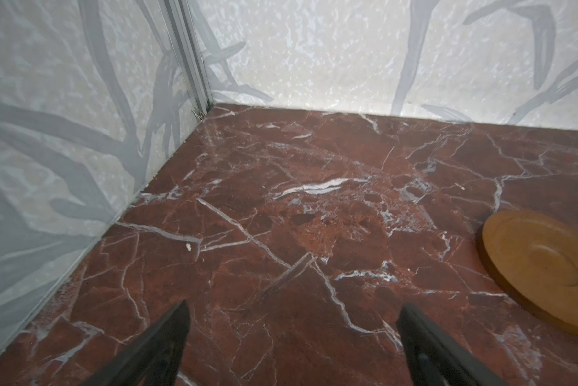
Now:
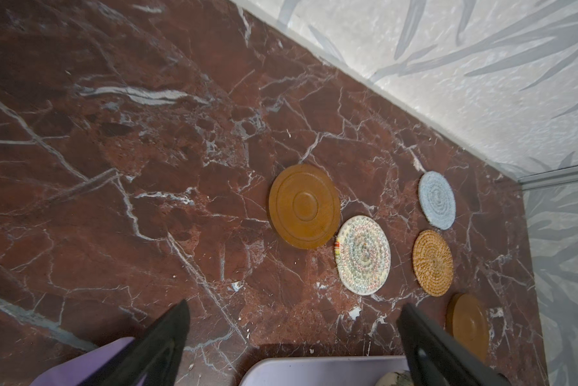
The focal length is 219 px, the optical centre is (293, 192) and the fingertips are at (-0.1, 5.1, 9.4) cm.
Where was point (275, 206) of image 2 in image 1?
[506, 269]
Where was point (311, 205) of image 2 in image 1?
[560, 261]
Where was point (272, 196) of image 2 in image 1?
[493, 257]
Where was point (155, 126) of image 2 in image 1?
[331, 209]
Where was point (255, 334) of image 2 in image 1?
out of view
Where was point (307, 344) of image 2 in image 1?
out of view
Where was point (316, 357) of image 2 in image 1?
out of view
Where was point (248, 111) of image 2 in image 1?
[406, 177]
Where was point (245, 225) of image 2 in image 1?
[475, 302]
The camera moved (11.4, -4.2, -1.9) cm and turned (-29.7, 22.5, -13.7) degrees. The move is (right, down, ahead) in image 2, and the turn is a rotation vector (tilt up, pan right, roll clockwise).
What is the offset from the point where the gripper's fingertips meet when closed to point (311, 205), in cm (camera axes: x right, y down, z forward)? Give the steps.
Same point in image 1: (560, 261)
Lens distortion: small
With the camera's turn undone = (560, 261) rotated by (29.7, -22.5, 13.7) degrees = (398, 176)
Shift in x = 398 - 311 = 87 px
Pixels from centre = 398 - 293 = 105 px
Depth = (focal length · move right - pixels from centre · move ahead) / shift = (219 · 11.4 - 105 · (-1.9)) / 87 = (2496.6 - (-199.5)) / 87 = 2696.1 / 87 = 31.0 cm
Right of the camera = (x - centre x) · depth / focal length = (311 - 293) · 31.0 / 219 = 2.5 cm
Down from the camera = (y - centre y) · depth / focal length = (205 - 192) · 31.0 / 219 = 1.8 cm
Offset = (right, down, depth) - fingertips = (2.5, 1.8, 31.0) - (-0.1, 5.1, 9.4) = (2.6, -3.3, 21.6) cm
Between the fingers? no
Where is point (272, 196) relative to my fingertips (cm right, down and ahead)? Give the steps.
Same point in image 1: (493, 257)
Lens distortion: small
With the camera's turn undone = (493, 257) rotated by (29.7, -22.5, 13.7) degrees = (364, 165)
Shift in x = 364 - 272 = 92 px
Pixels from centre = 364 - 293 = 71 px
Depth = (focal length · move right - pixels from centre · move ahead) / shift = (219 · 11.4 - 71 · (-1.9)) / 92 = (2496.6 - (-134.9)) / 92 = 2631.5 / 92 = 28.6 cm
Right of the camera = (x - centre x) · depth / focal length = (272 - 293) · 28.6 / 219 = -2.7 cm
Down from the camera = (y - centre y) · depth / focal length = (196 - 192) · 28.6 / 219 = 0.5 cm
Offset = (right, down, depth) - fingertips = (-2.7, 0.5, 28.6) - (-0.1, 5.1, 9.4) = (-2.6, -4.6, 19.2) cm
Between the fingers? no
